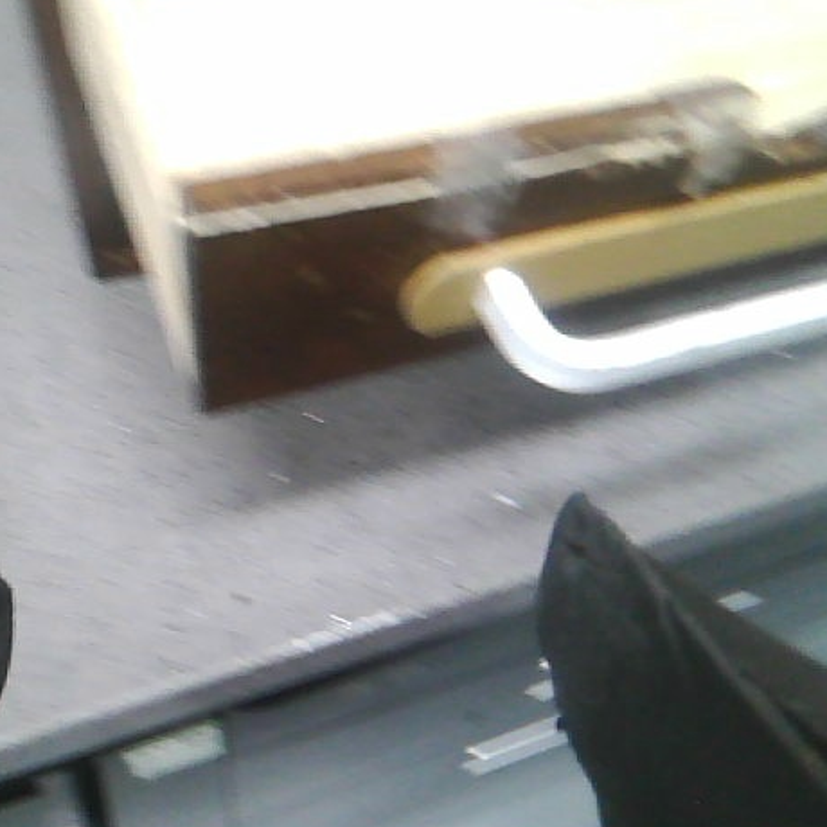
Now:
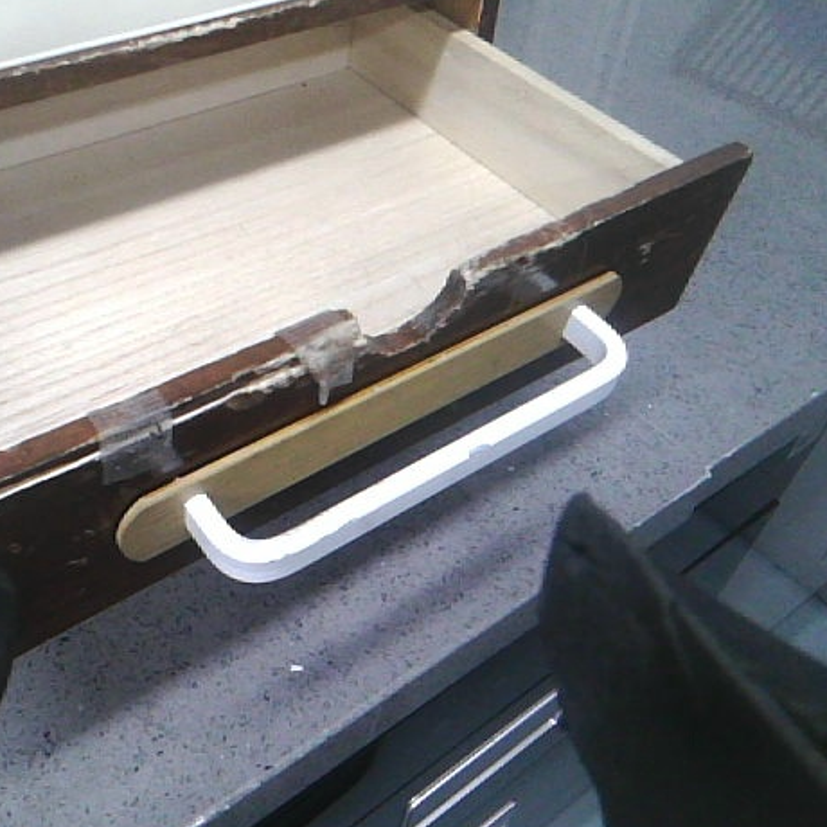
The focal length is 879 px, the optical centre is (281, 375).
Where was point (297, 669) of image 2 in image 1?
[506, 501]
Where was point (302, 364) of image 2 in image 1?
[687, 142]
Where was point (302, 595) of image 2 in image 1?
[521, 431]
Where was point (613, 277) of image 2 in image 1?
out of view
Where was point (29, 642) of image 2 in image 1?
[276, 386]
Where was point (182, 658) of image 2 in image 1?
[386, 458]
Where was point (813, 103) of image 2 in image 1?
out of view
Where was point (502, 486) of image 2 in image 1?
[774, 371]
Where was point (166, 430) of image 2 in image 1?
[518, 183]
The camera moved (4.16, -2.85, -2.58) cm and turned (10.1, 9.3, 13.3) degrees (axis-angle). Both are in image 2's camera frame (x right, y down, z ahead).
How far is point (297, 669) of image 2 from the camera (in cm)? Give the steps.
Same point in image 1: (506, 501)
Lens distortion: small
With the camera's turn undone = (506, 501) rotated by (-10.1, -9.3, -13.3) degrees = (406, 617)
Disparity in x = 406 − 297 = 109 px
Pixels from centre = 406 − 281 = 125 px
Depth = (focal length × move right − pixels from centre × move ahead) / disparity = (879 × 4.16 − 125 × (-2.58)) / 109 = (3656.64 − (-322.5)) / 109 = 3979.14 / 109 = 36.5 cm
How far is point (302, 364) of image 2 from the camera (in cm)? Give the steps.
Same point in image 1: (687, 142)
Lens distortion: small
With the camera's turn undone = (687, 142) rotated by (-10.1, -9.3, -13.3) degrees = (474, 246)
Disparity in x = 474 − 302 = 172 px
Pixels from centre = 474 − 281 = 193 px
Depth = (focal length × move right − pixels from centre × move ahead) / disparity = (879 × 4.16 − 193 × (-2.58)) / 172 = (3656.64 − (-497.94)) / 172 = 4154.58 / 172 = 24.2 cm
